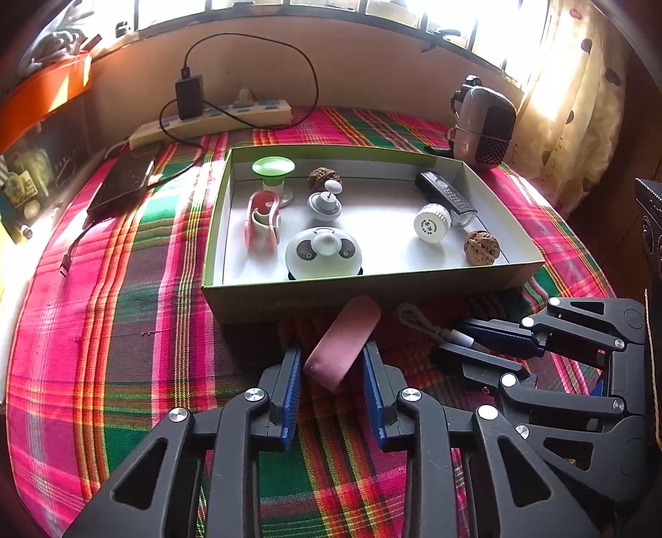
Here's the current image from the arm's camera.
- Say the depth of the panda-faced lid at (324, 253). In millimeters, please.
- 141 mm
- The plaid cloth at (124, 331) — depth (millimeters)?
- 116 mm
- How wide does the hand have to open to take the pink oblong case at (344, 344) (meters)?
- 0.017 m
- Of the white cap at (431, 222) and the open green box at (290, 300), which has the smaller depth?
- the open green box
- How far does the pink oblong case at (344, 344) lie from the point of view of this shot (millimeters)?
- 111 mm
